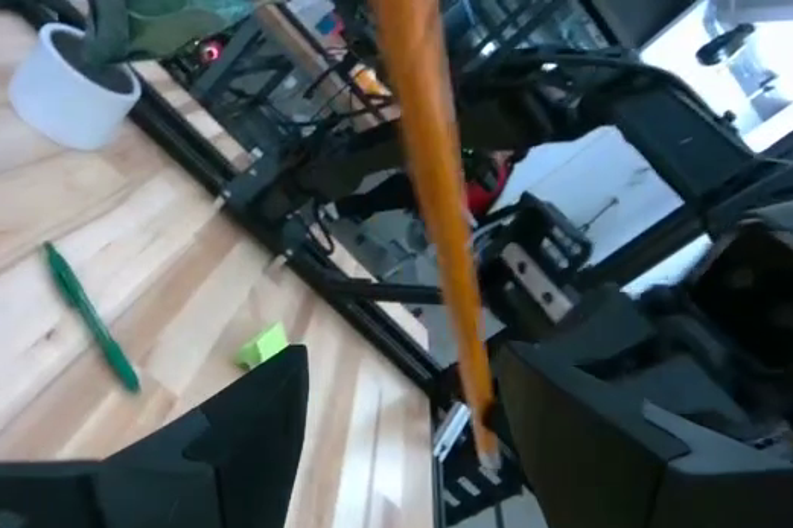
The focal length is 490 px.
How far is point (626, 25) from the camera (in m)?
4.639
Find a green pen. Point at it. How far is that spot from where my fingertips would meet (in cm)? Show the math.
Where the fingertips would meet: at (402, 365), depth ≈ 11.0 cm
Green pen: at (66, 280), depth ≈ 38.4 cm
Ahead = object depth - fingertip depth = 38.4 - 11.0 = 27.4 cm
Right of the fingertips ≈ -23.8 cm
Down from the fingertips ≈ -1.8 cm
Distance = √(ahead² + right² + down²) = √(27.4² + (-23.8)² + (-1.8)²) = 36.3 cm
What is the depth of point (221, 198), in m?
0.645
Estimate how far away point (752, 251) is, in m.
0.174
